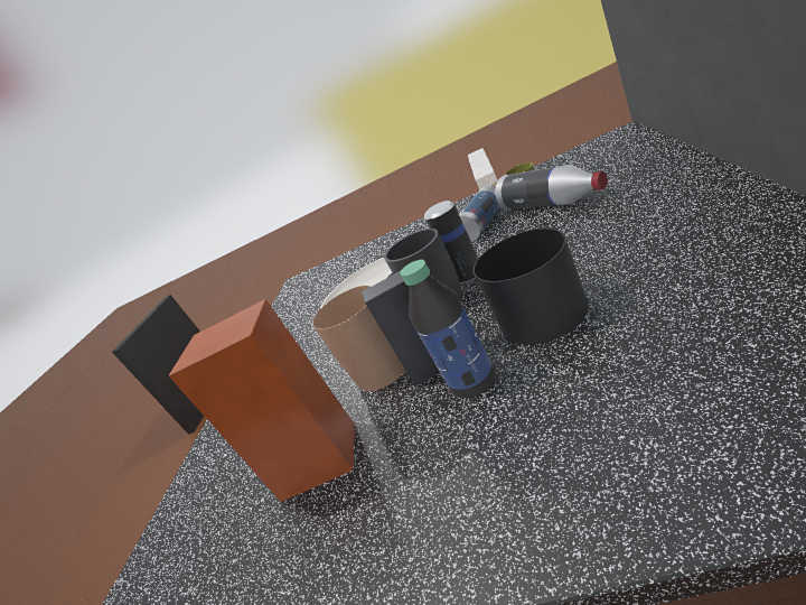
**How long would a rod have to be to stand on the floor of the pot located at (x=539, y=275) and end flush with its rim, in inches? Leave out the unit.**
3.6

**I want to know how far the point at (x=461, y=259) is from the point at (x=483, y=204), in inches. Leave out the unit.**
8.3

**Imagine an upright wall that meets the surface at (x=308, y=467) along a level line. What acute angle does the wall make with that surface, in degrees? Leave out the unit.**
0

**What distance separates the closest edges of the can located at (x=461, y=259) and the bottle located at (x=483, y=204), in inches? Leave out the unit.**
4.1

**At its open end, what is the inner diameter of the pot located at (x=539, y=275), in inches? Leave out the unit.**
4.5

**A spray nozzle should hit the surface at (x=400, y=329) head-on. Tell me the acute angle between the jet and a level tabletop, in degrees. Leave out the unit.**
0

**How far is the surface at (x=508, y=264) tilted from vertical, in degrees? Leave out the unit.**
0

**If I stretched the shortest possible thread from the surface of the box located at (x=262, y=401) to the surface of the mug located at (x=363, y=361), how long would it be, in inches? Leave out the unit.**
2.2

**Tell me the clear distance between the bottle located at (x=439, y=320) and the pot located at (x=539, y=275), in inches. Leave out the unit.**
1.8

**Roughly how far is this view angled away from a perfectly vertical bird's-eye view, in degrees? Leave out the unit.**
65

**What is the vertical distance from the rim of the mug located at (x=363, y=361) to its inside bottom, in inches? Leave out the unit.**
4.5

